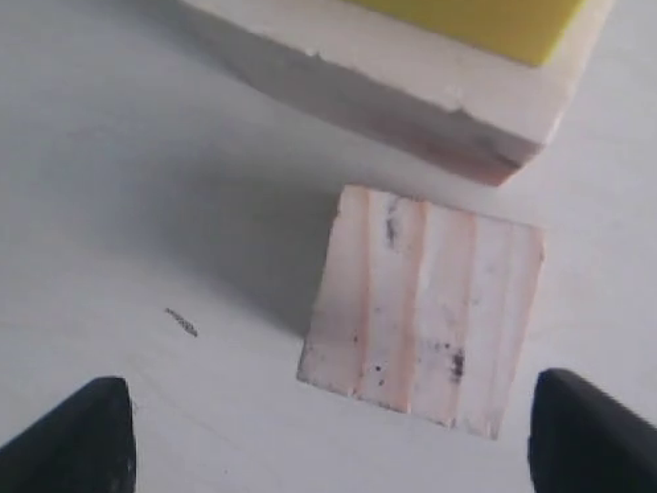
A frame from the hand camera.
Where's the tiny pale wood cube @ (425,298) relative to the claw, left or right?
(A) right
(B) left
(A)

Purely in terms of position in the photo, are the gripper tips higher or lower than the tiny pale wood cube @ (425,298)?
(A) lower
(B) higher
(A)

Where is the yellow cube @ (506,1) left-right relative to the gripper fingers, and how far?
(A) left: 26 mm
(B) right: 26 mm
(B)

